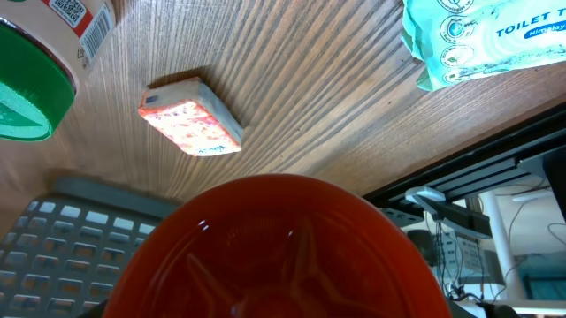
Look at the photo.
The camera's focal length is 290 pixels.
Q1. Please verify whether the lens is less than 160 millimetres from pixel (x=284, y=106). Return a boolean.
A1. False

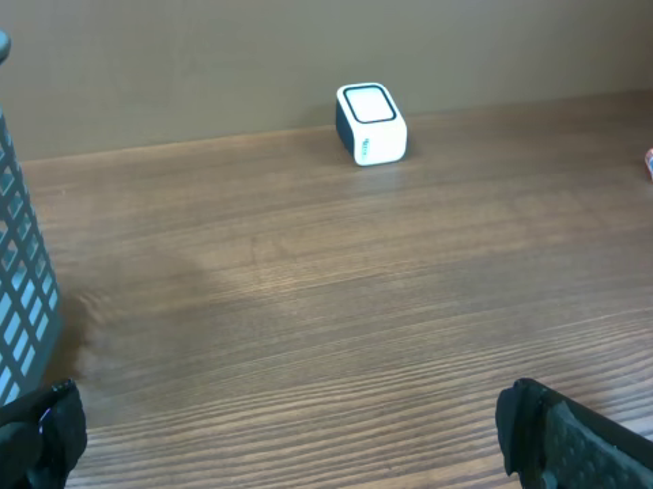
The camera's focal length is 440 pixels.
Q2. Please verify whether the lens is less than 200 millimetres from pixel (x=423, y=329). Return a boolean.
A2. False

